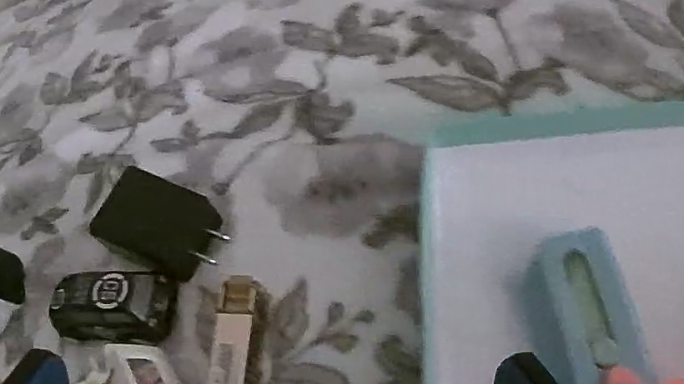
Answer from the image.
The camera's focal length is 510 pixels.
Q: Which way should the camera turn, right or left, for the blue case at 591,307 to leave the frame before whatever is at the centre of the current view does?
A: Left
Q: If the black plug adapter were knocked straight sideways toward the farther of the photo's left and right edges, which edge would it head for, right or left?
A: Right
Q: Looking at this photo directly, which side of the picture is the blue case at 591,307 on, right or left?
A: Right
Q: Imagine arms parked at each side of the frame. Which arm, left or right, would need to stretch less to reach the black plug adapter?
A: Left
